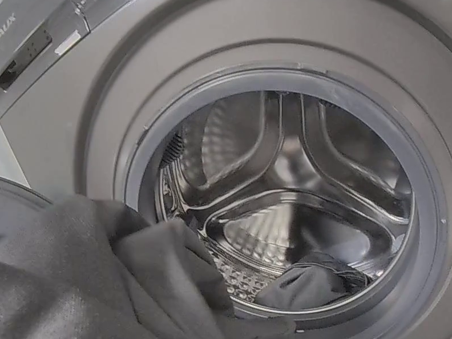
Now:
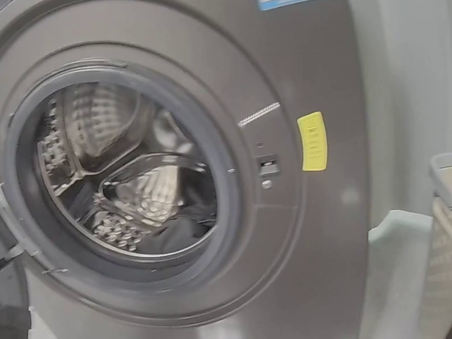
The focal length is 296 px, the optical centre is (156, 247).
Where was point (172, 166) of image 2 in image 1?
[290, 205]
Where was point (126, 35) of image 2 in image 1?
[328, 33]
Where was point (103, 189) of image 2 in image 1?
[207, 226]
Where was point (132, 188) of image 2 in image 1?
[243, 227]
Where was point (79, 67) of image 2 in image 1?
[255, 69]
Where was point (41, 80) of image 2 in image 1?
[198, 84]
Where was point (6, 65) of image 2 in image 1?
[144, 64]
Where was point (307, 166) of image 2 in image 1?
out of view
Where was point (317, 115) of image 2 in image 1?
out of view
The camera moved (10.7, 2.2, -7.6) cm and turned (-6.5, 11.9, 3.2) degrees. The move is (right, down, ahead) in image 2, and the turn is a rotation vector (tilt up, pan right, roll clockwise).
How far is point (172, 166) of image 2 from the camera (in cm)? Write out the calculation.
Same point in image 1: (290, 205)
Lens distortion: too large to triangulate
Estimated depth: about 65.3 cm
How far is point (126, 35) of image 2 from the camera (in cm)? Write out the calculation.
Same point in image 1: (328, 33)
Lens distortion: too large to triangulate
Estimated depth: about 24.4 cm
